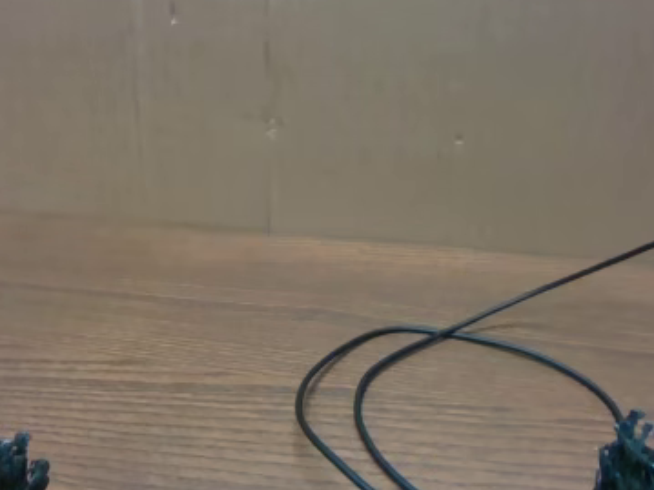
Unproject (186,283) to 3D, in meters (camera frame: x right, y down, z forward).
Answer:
(-0.131, 0.036, 0.551)

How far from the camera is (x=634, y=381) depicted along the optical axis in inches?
16.60

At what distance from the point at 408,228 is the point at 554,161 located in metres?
0.158

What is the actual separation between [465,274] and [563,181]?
13.6cm

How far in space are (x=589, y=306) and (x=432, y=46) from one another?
0.910 ft

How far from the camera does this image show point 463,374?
1.405 feet

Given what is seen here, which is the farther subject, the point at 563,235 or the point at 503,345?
the point at 563,235

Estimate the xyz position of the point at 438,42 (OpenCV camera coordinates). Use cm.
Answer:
(10.4, -19.0, 55.9)

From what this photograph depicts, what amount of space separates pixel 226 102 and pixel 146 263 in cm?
18.6

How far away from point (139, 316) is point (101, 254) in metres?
0.146

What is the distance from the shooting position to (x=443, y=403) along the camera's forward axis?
39.8 cm

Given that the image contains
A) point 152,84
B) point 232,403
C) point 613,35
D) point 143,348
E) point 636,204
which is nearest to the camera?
point 232,403

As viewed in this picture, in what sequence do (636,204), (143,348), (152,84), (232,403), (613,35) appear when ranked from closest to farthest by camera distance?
1. (232,403)
2. (143,348)
3. (613,35)
4. (636,204)
5. (152,84)

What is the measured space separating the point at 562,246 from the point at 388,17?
0.946 feet

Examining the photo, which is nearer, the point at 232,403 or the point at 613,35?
the point at 232,403

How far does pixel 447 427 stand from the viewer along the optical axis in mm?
377

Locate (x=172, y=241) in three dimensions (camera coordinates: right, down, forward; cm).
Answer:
(-16.8, -0.4, 64.0)

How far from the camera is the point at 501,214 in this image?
60.9 centimetres

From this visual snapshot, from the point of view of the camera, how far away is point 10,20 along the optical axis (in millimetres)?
624

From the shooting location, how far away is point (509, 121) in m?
0.573

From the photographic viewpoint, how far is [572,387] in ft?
1.366

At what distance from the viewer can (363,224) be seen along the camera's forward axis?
64.1 centimetres
